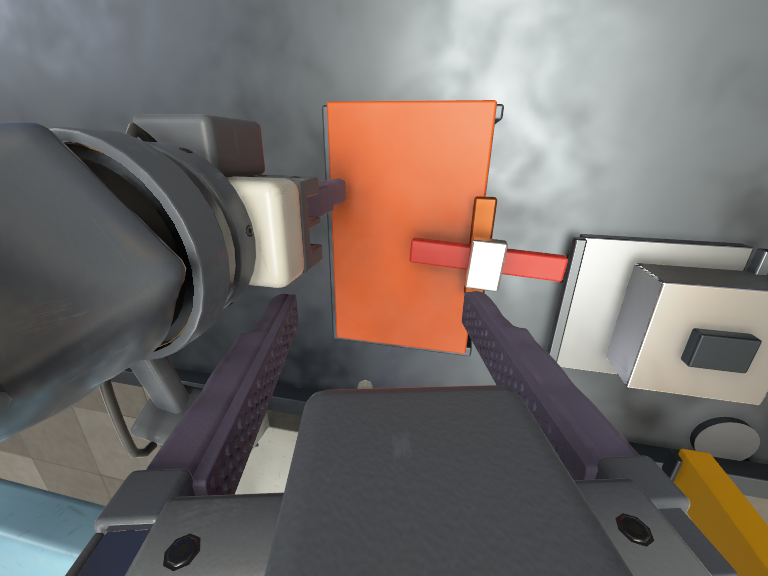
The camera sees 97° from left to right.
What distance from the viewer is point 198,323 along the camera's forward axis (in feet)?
0.331

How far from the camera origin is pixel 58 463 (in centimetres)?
240.0

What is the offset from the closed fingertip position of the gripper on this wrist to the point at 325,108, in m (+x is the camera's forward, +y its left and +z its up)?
(0.084, 0.042, 0.143)

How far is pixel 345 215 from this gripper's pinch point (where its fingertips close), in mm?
132

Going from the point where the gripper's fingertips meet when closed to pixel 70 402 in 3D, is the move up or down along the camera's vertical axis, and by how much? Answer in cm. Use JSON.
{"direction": "down", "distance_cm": 2.1}

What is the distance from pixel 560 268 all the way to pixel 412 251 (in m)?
0.104

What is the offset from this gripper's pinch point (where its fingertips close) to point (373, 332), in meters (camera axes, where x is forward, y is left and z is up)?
(0.144, 0.008, -0.031)

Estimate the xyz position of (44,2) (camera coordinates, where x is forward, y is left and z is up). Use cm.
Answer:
(34.8, 34.5, 29.1)

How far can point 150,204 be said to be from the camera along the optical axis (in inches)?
3.54

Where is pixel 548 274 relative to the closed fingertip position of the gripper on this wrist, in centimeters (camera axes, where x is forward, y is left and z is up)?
(7.3, -11.8, 2.0)

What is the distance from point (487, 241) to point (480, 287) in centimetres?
3.3

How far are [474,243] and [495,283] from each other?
0.107 feet

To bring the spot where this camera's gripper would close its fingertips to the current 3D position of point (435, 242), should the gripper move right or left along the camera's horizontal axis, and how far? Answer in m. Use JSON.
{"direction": "right", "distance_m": 0.039}

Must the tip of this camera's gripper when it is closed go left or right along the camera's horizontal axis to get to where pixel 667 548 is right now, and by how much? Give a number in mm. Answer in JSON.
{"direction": "right", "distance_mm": 43}

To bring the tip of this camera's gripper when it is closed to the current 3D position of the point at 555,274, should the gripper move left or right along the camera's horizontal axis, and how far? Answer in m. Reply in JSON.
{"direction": "right", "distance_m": 0.122}

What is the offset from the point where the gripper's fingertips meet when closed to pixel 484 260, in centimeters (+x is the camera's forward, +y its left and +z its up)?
(6.8, -7.1, 2.9)

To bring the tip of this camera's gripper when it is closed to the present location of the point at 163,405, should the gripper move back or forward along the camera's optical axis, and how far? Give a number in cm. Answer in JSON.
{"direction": "back", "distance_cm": 3.2}

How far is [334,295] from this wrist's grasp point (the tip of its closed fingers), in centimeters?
14.8

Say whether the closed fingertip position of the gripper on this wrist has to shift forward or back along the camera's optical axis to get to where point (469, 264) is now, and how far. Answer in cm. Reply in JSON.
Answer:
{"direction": "forward", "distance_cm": 7.1}

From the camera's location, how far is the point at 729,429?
35.2 centimetres
